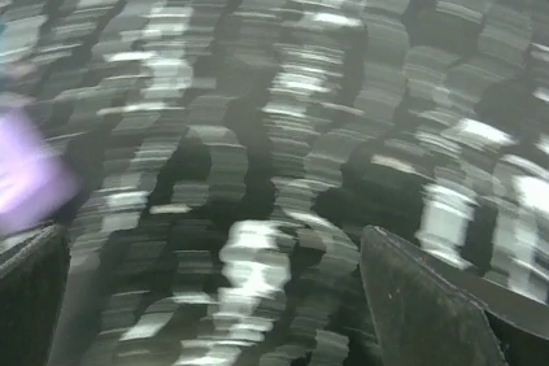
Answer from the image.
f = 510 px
Q1. Is it false that the purple socket strip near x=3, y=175 sits right of the photo's centre?
A1. yes

Q2. Which half of a mirrored copy of this photo contains the purple socket strip, right or left?
A2. right

